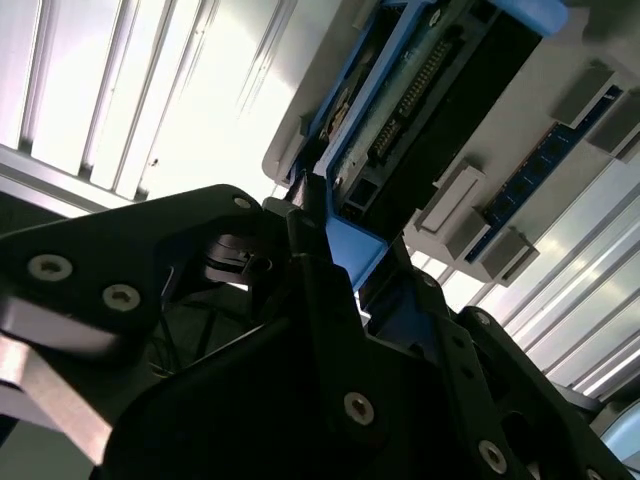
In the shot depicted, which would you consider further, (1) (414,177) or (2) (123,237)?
(1) (414,177)

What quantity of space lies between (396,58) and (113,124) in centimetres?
20.9

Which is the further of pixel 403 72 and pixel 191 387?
pixel 403 72

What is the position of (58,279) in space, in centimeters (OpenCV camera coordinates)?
(-4.2, 0.7, 6.3)

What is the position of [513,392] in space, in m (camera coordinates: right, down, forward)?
(0.049, 0.039, 0.099)

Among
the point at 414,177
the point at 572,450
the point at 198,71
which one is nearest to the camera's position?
the point at 572,450

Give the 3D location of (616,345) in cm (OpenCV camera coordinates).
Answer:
(28.2, 10.1, 37.0)

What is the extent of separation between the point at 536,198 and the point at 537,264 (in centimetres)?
6.6

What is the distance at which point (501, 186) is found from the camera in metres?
0.28

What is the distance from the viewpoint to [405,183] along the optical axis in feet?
0.38

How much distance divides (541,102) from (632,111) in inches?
2.09

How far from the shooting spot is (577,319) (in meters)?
0.35

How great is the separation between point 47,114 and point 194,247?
238mm

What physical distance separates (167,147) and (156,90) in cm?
3.7

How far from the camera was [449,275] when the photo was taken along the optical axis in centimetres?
32.7

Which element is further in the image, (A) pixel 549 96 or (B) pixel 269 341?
(A) pixel 549 96

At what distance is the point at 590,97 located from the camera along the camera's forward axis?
0.23 m

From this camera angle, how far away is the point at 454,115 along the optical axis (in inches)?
4.17

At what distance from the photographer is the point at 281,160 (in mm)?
262

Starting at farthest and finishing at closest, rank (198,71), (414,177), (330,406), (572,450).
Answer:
1. (198,71)
2. (414,177)
3. (572,450)
4. (330,406)

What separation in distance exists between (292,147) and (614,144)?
0.20 meters

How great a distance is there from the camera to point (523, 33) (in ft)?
0.31

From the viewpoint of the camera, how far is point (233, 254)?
0.10 m
